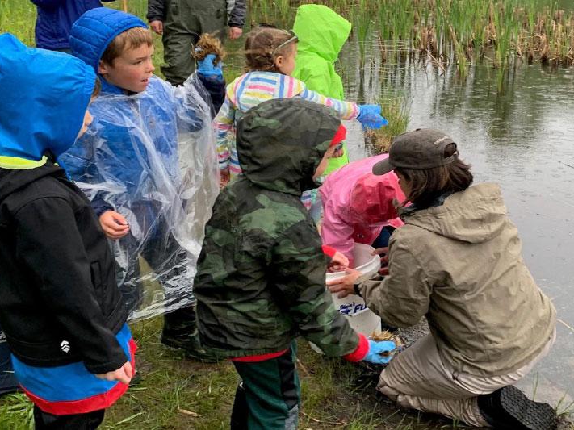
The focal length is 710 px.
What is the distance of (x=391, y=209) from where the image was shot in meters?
2.99

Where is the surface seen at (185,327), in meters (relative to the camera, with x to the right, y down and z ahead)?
(-0.43, 0.47, 2.98)

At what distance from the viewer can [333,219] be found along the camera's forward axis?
3.03 metres

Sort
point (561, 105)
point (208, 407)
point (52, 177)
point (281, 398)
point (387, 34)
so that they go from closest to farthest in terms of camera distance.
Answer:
point (52, 177), point (281, 398), point (208, 407), point (561, 105), point (387, 34)

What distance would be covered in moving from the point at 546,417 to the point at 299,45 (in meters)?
2.30

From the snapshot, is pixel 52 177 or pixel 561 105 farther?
pixel 561 105

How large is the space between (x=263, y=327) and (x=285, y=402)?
0.90 ft

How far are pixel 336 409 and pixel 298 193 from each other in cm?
108

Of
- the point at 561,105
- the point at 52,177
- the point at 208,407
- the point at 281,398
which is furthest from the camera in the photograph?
the point at 561,105

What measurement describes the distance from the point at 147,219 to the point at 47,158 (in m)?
0.81

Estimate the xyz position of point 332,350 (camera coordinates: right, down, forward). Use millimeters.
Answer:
(135, 406, 2125)

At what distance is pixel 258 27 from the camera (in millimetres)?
3428

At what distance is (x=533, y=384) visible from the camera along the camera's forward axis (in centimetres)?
295

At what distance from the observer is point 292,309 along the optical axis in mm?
2068

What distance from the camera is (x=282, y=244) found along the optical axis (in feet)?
6.53

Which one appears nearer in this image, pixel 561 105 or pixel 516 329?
pixel 516 329

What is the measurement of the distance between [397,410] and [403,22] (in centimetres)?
572

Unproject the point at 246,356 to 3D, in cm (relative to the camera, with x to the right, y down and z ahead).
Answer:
(-12, 42, 213)

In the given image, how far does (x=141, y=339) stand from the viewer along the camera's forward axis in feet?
10.3

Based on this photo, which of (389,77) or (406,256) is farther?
(389,77)

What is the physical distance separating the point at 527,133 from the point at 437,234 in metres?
3.63

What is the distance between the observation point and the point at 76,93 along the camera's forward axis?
1.82m

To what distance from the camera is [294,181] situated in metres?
2.04
